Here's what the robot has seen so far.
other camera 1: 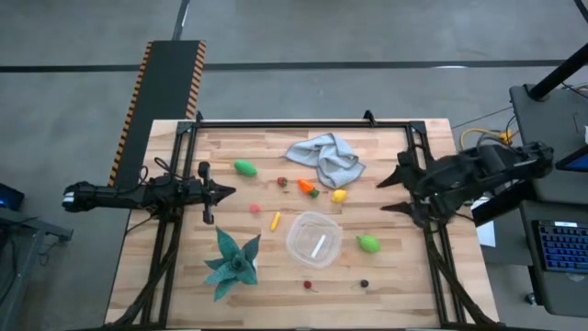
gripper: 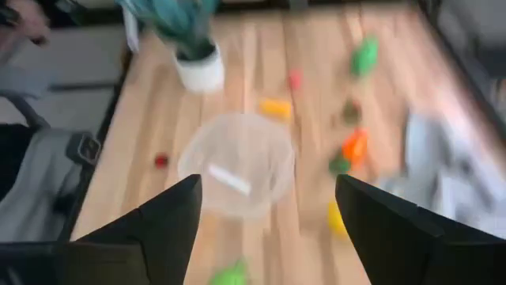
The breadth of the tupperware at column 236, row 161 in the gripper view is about 7.6 inches.
